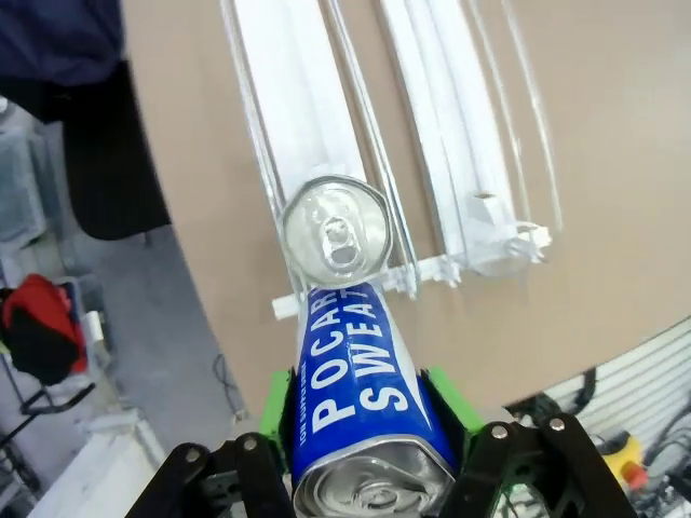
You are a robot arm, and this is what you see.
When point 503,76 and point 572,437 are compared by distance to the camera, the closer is point 572,437.
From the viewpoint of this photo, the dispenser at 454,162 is 11.8 in away.
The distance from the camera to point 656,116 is 11.8 in.
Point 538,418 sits 19.8 in from the camera.
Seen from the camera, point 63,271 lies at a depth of 47.5 in.
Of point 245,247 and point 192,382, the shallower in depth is point 245,247.
